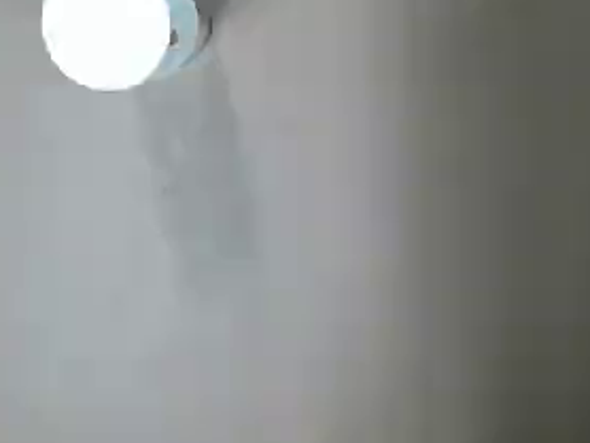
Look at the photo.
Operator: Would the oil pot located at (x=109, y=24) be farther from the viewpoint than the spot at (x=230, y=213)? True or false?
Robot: false
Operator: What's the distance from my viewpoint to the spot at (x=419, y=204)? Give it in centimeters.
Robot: The spot at (x=419, y=204) has a depth from the camera of 58 centimeters.
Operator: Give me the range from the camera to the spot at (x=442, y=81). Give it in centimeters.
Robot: Along the camera's viewing axis, the spot at (x=442, y=81) is 56 centimeters out.
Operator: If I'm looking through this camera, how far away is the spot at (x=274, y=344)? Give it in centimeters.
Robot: In this image, the depth of the spot at (x=274, y=344) is roughly 60 centimeters.
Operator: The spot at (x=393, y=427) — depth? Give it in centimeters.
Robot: The distance between the lens and the spot at (x=393, y=427) is 61 centimeters.
